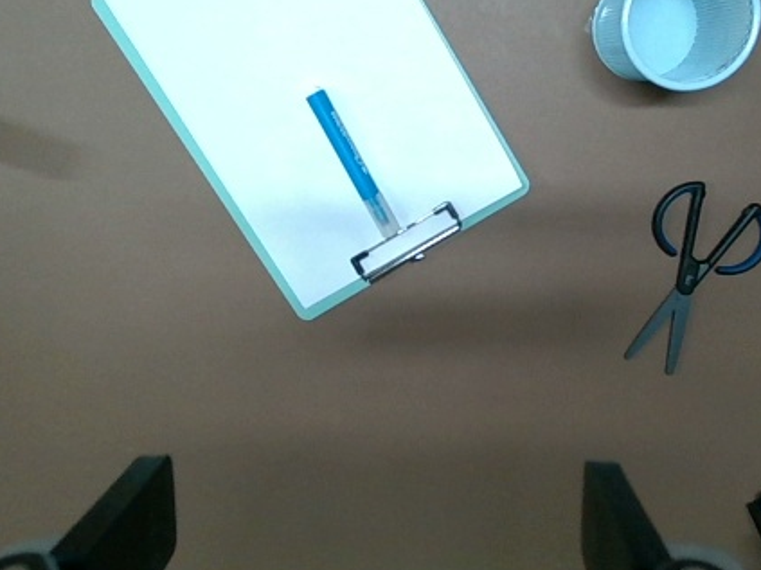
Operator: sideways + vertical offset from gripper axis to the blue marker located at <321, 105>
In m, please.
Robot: 0.070 to the left, then 0.109 up
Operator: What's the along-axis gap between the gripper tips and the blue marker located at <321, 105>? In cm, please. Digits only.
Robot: 39.1
